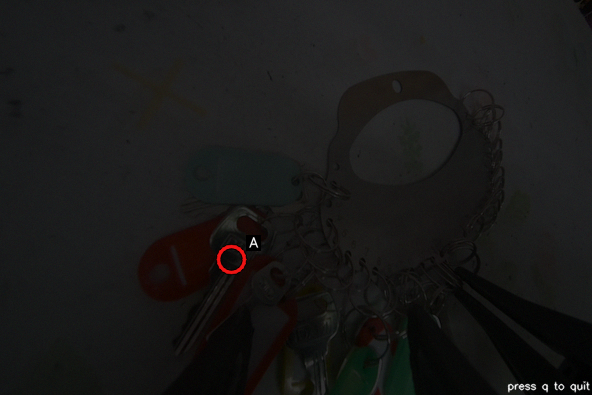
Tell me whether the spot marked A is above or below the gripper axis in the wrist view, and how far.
Up: 0.018 m.
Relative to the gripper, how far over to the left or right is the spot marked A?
Left: 0.038 m.
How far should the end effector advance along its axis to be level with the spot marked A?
0.014 m.
